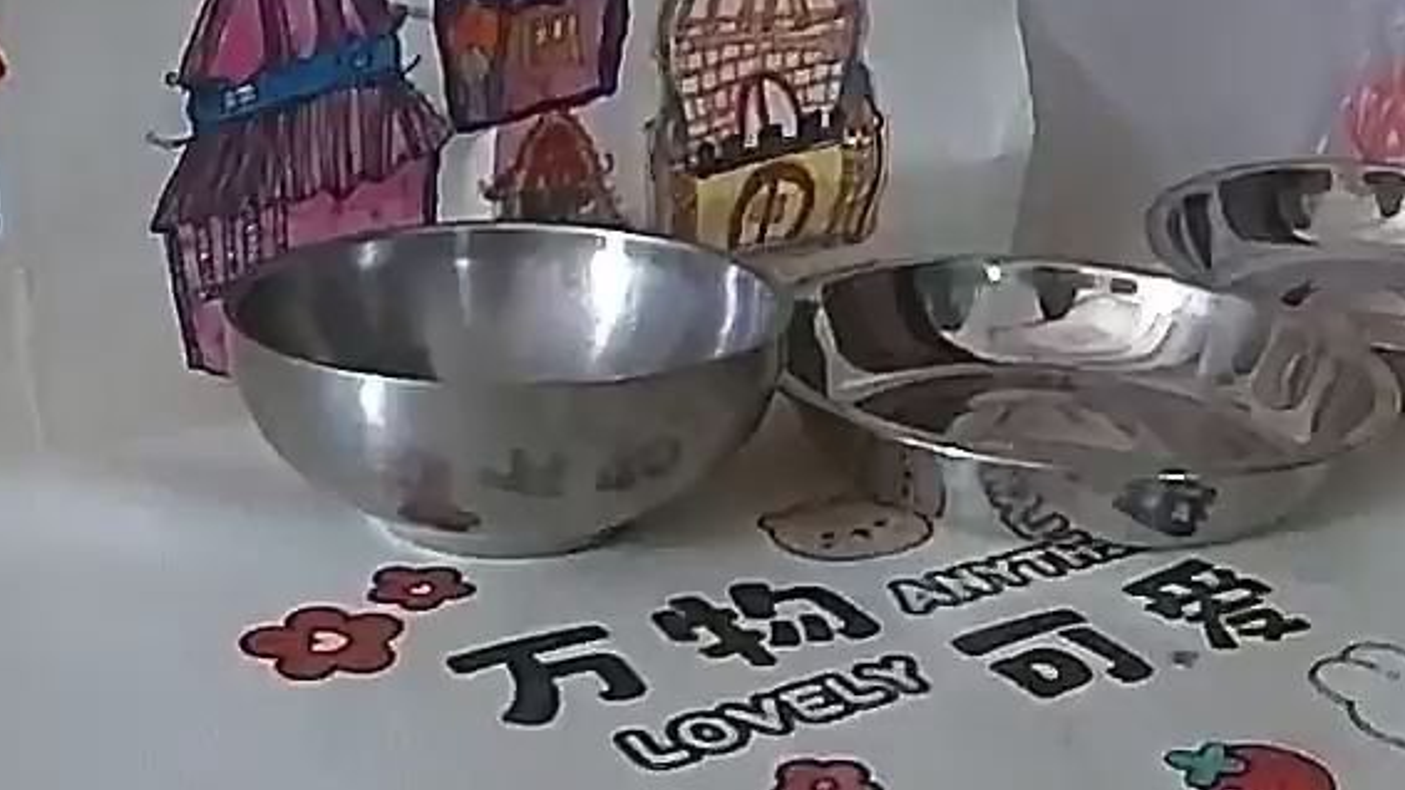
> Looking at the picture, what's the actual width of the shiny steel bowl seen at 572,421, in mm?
112 mm.
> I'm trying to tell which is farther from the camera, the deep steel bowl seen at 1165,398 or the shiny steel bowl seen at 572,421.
The deep steel bowl.
